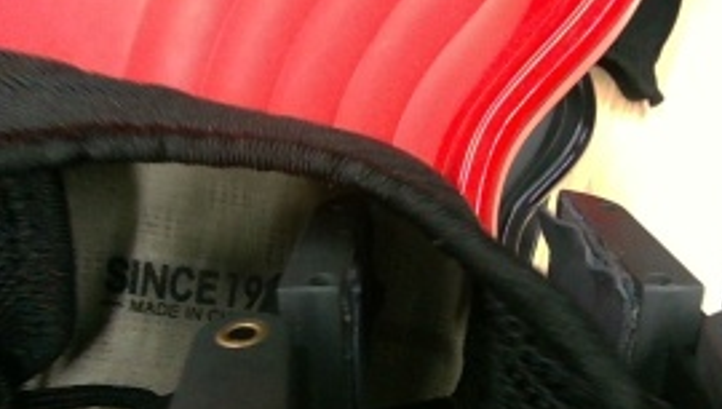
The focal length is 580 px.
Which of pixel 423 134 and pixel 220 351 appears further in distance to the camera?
pixel 423 134

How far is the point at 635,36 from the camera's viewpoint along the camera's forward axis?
0.44 meters

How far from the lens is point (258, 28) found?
0.17 meters

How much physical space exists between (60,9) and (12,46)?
0.049ft

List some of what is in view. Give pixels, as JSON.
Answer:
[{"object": "black shoe", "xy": [258, 196]}]

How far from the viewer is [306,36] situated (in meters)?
0.17

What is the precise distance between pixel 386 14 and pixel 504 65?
3.8cm

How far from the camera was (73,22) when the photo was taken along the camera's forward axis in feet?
0.53

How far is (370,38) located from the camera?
6.95 inches

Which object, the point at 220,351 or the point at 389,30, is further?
the point at 389,30

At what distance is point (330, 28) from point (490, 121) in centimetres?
5.4

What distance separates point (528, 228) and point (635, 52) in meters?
0.17

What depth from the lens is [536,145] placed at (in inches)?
14.83

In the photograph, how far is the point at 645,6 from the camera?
0.43 metres

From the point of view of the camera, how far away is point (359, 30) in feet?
0.58

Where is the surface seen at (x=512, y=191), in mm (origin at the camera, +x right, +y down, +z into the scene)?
(100, -9, 377)

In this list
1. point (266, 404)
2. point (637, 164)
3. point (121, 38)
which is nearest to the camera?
point (266, 404)

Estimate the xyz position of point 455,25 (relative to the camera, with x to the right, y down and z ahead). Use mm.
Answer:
(30, -55, 180)
